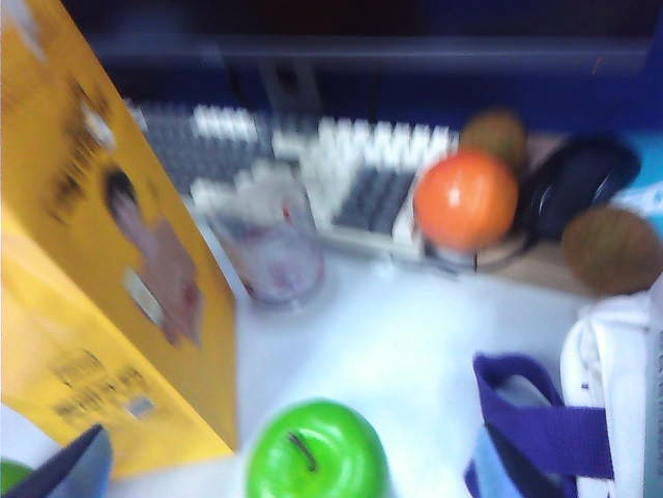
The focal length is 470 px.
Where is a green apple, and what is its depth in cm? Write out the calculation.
Pixel: (321, 450)
Edge pixels: (256, 449), (382, 449)
Span in pixels = 382 - 256 = 126 px
Physical span ≈ 6.9 cm
Distance from the camera = focal length · physical span / span in pixels = 470 · 6.9 / 126 = 25.7 cm
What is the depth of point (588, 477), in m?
0.22
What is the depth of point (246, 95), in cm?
58.5
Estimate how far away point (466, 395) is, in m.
0.33
